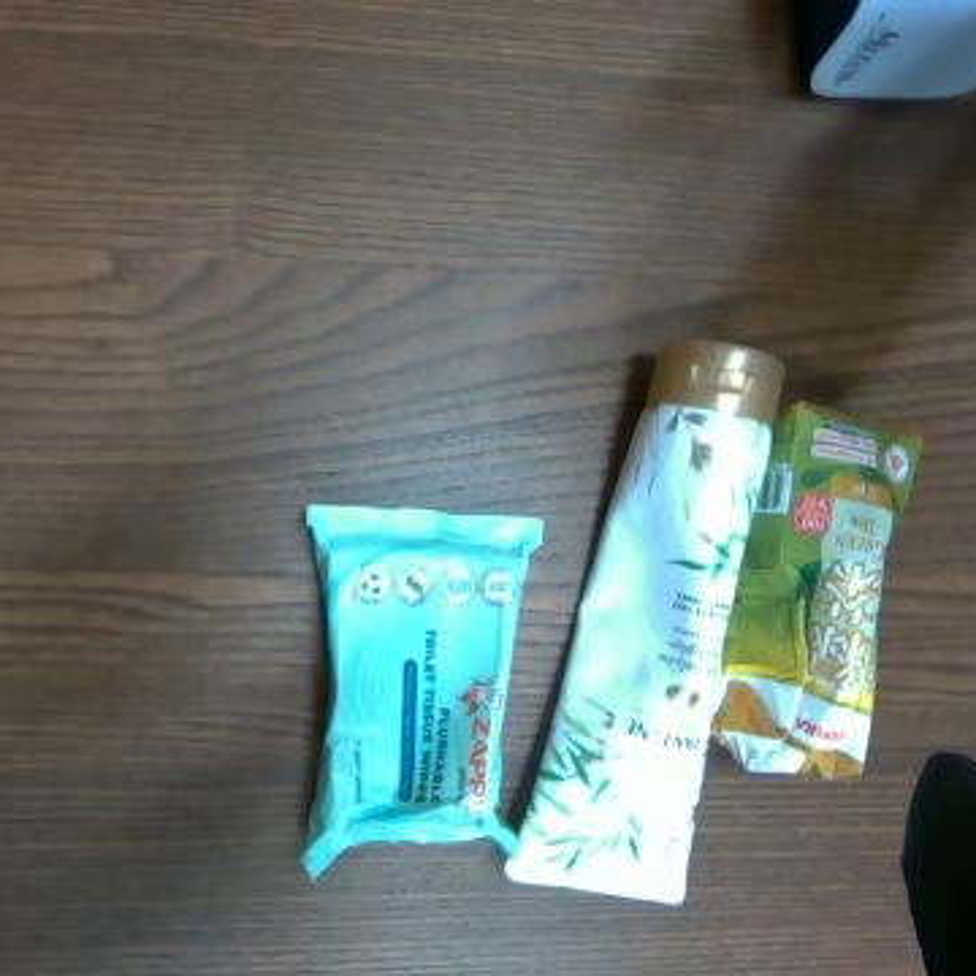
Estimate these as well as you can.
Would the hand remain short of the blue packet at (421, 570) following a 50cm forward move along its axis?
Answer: no
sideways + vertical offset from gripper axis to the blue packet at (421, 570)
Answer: left: 0.3cm / down: 9.3cm
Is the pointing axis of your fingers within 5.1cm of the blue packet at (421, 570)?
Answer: no
